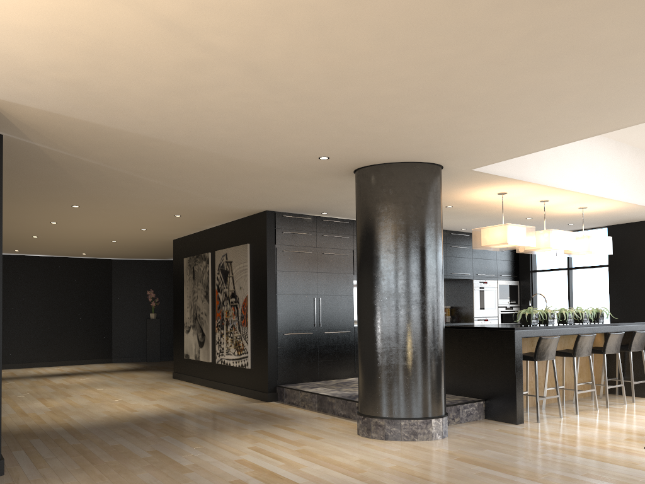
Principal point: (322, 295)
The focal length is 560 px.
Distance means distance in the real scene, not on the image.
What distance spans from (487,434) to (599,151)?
4192mm

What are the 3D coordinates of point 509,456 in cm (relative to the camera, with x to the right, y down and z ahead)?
(162, 139, 480)

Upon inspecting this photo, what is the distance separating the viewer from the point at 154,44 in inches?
120

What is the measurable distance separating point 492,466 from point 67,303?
40.5ft

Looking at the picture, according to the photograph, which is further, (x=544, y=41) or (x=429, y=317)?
(x=429, y=317)

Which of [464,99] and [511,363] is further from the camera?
[511,363]

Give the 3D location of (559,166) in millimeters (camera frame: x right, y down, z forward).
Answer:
(2881, -1574, 6773)

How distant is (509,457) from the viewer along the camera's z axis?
4.76 m

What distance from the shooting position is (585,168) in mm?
7118

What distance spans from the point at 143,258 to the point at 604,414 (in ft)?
37.8

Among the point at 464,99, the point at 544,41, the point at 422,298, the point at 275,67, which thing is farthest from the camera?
the point at 422,298

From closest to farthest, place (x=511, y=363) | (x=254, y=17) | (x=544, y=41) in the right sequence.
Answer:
(x=254, y=17) → (x=544, y=41) → (x=511, y=363)

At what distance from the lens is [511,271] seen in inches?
440

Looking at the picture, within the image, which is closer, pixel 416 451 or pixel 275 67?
pixel 275 67

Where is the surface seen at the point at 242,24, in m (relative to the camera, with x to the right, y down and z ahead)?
(-0.41, -1.38, 2.83)

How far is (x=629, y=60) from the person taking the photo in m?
3.31

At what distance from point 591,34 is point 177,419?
5.66 m

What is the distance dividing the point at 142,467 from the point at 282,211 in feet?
14.7

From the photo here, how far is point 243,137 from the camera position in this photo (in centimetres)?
467

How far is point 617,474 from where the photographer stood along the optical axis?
13.9ft

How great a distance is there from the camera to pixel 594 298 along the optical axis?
33.3ft

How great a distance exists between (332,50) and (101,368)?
11615 mm

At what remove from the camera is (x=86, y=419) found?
6745mm
